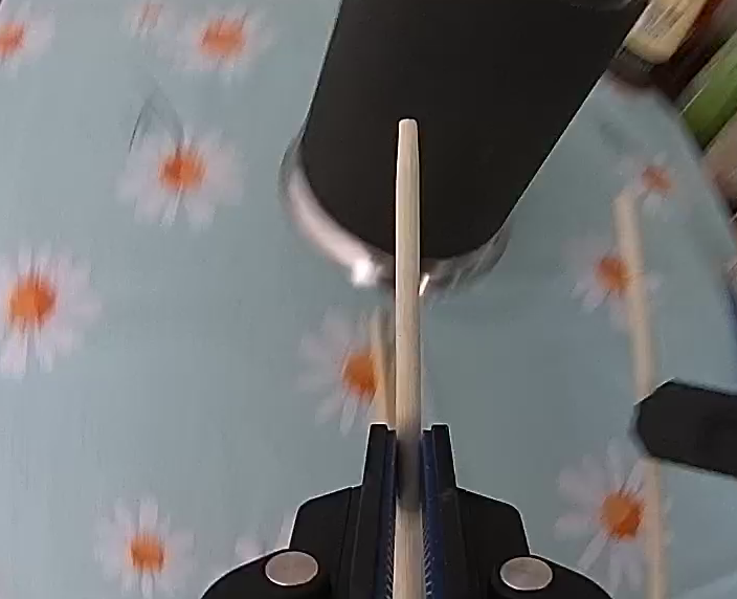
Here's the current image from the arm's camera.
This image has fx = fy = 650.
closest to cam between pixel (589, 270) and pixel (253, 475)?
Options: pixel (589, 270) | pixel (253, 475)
pixel (253, 475)
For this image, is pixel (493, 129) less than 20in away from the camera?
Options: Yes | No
Yes
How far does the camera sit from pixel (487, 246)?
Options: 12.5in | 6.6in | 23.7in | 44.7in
12.5in
